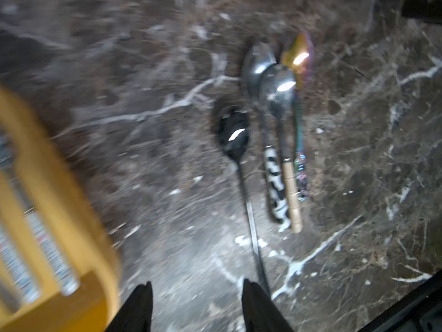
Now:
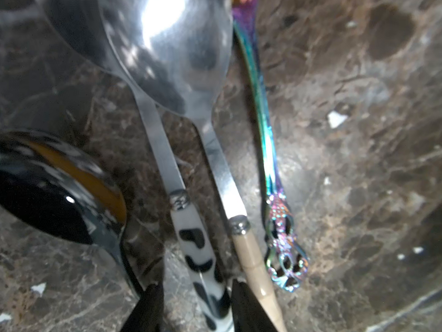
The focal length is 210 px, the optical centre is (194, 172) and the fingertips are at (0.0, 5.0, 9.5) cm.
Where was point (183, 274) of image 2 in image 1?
[262, 182]
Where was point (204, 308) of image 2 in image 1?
[274, 194]
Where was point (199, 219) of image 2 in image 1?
[275, 154]
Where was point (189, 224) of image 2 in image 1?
[271, 155]
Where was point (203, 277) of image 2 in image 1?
[275, 178]
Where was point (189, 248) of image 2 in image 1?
[271, 165]
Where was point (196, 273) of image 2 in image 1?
[272, 176]
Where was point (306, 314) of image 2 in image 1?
[308, 218]
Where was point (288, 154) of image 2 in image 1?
[304, 139]
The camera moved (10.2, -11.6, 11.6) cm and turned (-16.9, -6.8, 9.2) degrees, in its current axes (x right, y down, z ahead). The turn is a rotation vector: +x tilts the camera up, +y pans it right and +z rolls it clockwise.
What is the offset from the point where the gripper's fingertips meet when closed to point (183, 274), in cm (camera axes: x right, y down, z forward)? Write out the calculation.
Match in image 1: (262, 182)
Lens distortion: small
Corrected for the turn = (262, 182) rotated by (16.9, 6.8, -9.2) degrees = (290, 104)
Parallax in y = 104 - 274 = -170 px
Pixels from centre = 104 - 172 = -68 px
Depth = (focal length · move down - pixels from centre · move ahead) / parallax = (210 · (-11.6) - (-68) · 11.6) / (-170) = (-2436 - (-788.8)) / (-170) = -1647.2 / (-170) = 9.7 cm
Right of the camera ≈ -0.5 cm
Down from the camera ≈ 4.4 cm
Offset = (right, down, depth) - fingertips = (-0.5, 4.4, 9.7) - (0.0, 5.0, 9.5) = (-0.5, -0.6, 0.2) cm
Between the fingers? yes
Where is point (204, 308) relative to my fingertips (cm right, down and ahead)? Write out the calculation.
Match in image 1: (274, 194)
Lens distortion: small
Corrected for the turn = (274, 194) rotated by (16.9, 6.8, -9.2) degrees = (304, 115)
Parallax in y = 115 - 308 = -193 px
Pixels from centre = 115 - 172 = -57 px
Depth = (focal length · move down - pixels from centre · move ahead) / parallax = (210 · (-11.6) - (-57) · 11.6) / (-193) = (-2436 - (-661.2)) / (-193) = -1774.8 / (-193) = 9.2 cm
Right of the camera ≈ 0.5 cm
Down from the camera ≈ 5.6 cm
Offset = (right, down, depth) - fingertips = (0.5, 5.6, 9.2) - (0.0, 5.0, 9.5) = (0.5, 0.6, -0.3) cm
Between the fingers? yes
